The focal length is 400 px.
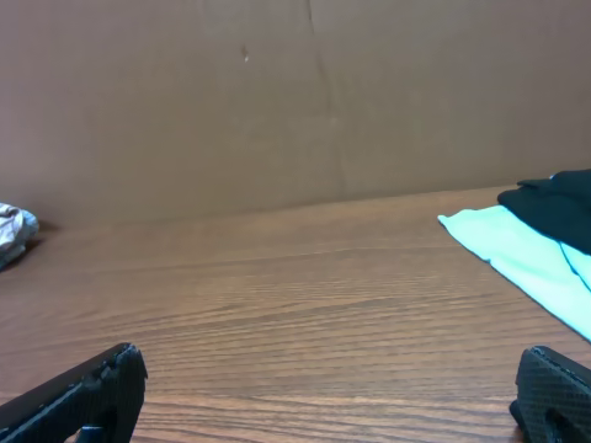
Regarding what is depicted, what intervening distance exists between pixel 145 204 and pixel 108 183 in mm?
70

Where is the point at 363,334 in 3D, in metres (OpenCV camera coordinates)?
(0.063, 0.103, 0.362)

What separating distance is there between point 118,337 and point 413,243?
1.148ft

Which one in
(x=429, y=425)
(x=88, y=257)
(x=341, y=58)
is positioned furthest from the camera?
(x=88, y=257)

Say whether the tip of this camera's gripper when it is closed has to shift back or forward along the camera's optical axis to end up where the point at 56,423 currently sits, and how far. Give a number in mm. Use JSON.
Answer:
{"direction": "back", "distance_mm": 25}

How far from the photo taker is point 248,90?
58.6cm

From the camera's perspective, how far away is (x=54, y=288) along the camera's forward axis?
1.920 feet

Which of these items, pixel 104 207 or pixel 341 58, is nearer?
pixel 341 58

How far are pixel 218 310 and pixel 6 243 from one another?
432 millimetres

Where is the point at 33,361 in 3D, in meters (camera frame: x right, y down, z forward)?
(-0.272, 0.146, 0.440)

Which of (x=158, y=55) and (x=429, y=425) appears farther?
(x=158, y=55)

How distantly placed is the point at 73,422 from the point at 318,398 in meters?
0.264

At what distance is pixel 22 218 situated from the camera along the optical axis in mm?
714

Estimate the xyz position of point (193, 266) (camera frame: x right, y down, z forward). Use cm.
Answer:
(-13.6, 6.1, 55.6)

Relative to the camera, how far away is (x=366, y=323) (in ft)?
1.229

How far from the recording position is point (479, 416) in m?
0.264

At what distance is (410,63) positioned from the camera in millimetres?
526

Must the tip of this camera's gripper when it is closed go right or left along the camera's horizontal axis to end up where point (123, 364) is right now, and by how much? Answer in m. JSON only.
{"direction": "left", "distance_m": 0.045}

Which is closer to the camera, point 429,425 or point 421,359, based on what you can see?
point 429,425

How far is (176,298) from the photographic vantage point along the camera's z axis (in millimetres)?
490

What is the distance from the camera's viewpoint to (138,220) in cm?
74.9

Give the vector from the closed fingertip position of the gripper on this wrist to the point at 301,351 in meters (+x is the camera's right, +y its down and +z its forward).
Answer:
(-0.002, 0.083, 0.267)

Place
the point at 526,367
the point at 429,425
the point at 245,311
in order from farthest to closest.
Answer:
the point at 245,311 > the point at 429,425 > the point at 526,367

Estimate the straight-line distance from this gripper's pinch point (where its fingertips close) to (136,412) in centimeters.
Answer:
4.6

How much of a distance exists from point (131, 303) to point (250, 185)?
0.851 ft

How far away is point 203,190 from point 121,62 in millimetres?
223

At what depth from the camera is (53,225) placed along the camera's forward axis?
799 millimetres
